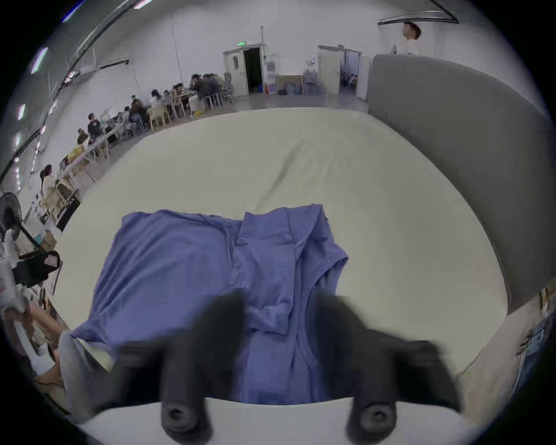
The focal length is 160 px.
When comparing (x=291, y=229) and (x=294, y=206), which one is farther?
(x=294, y=206)

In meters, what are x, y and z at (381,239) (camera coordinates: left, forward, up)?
(-0.203, 0.281, -0.033)

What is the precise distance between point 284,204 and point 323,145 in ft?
1.11

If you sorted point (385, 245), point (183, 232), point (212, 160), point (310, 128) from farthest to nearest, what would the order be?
point (310, 128) > point (212, 160) > point (183, 232) > point (385, 245)

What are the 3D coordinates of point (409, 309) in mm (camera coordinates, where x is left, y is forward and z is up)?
(-217, 190, -143)

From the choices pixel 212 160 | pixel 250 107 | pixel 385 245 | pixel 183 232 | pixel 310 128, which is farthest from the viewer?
pixel 250 107

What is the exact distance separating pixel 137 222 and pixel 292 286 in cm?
43.7

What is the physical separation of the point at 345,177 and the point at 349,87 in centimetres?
856.9

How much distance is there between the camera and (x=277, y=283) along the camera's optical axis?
0.752ft

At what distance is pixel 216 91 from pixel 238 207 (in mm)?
5278

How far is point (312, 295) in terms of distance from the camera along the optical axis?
0.23 meters

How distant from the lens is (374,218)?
31.5 centimetres

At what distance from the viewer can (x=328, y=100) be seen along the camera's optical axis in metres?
4.19

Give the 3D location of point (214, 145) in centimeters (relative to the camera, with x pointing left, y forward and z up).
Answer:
(26.5, 60.9, 32.1)

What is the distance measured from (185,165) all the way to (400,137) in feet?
3.43

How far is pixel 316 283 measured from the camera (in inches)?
9.35

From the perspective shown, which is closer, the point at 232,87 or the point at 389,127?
the point at 389,127

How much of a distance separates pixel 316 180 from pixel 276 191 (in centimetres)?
10.8

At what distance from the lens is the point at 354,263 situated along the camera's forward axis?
25.7 cm

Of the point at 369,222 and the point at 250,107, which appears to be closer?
the point at 369,222

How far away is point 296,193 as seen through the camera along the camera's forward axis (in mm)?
375

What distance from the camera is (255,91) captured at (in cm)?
554.1

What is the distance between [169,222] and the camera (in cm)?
34.0
